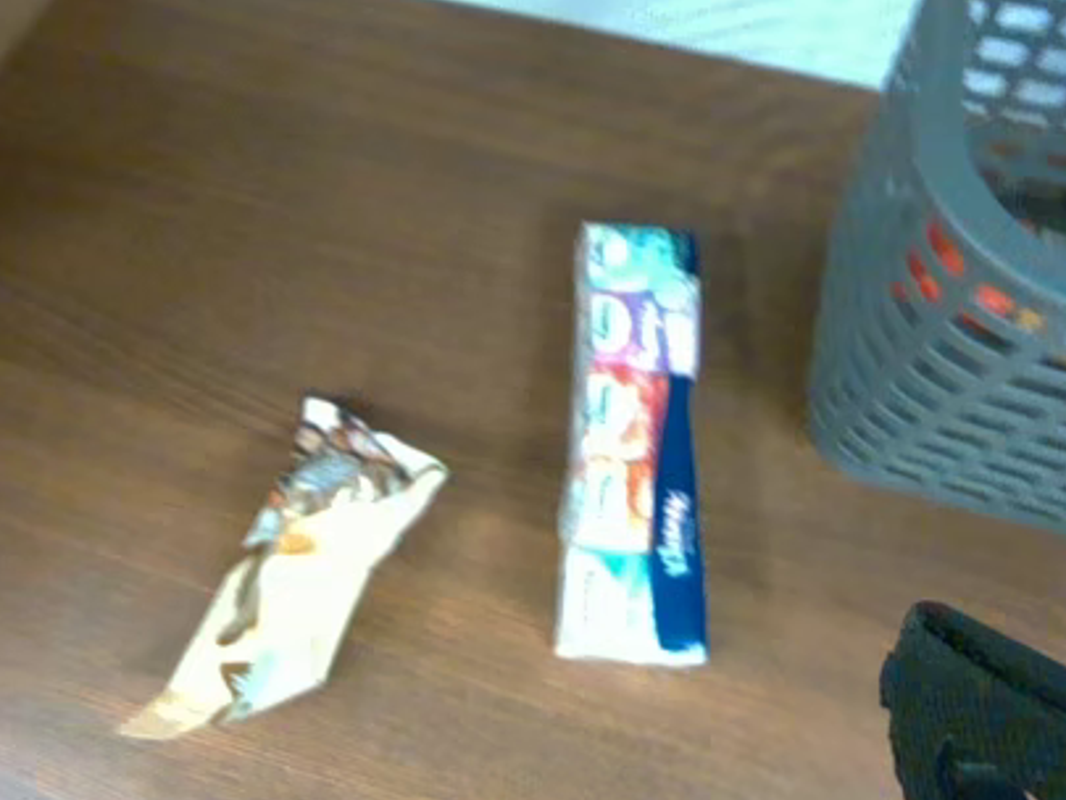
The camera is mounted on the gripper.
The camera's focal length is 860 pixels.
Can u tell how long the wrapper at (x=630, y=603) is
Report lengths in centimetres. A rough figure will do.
26
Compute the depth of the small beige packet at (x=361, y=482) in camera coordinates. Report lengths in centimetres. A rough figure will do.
48
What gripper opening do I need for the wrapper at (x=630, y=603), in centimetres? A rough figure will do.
7
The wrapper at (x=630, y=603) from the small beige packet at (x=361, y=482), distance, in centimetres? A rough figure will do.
16
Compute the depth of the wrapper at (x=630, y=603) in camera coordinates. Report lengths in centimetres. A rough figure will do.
45
